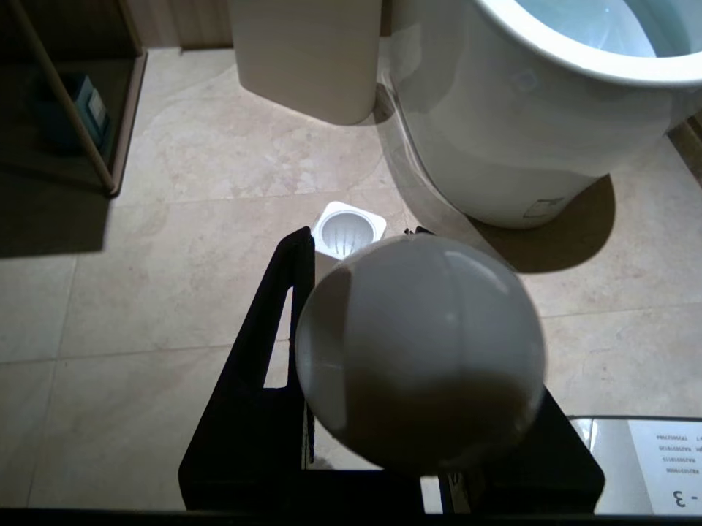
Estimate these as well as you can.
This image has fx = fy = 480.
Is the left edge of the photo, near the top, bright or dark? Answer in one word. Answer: Dark
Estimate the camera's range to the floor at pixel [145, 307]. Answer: 78.6 centimeters.
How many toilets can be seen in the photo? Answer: There is one toilet in view.
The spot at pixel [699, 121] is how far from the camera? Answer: 99.2 centimeters.
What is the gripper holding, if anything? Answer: It is holding something with a smooth, rounded, whitish end.
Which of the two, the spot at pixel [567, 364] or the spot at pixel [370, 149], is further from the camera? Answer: The spot at pixel [370, 149].
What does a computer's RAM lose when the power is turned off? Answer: The data stored in it
